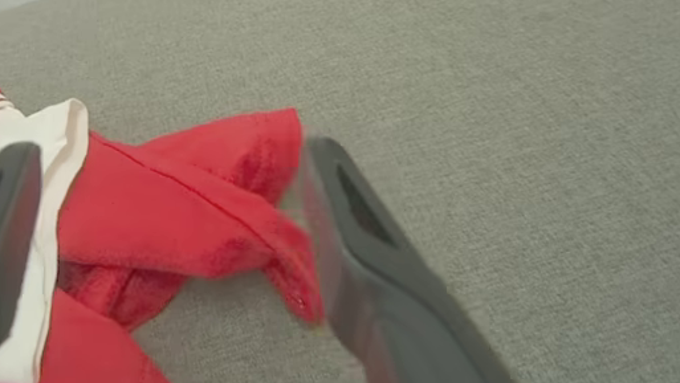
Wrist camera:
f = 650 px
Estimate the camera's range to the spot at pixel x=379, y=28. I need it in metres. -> 0.366 metres.
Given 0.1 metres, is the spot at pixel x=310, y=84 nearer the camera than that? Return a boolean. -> False
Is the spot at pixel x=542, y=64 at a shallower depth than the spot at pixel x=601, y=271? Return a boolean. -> False
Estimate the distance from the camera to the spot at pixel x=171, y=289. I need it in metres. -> 0.247 metres.
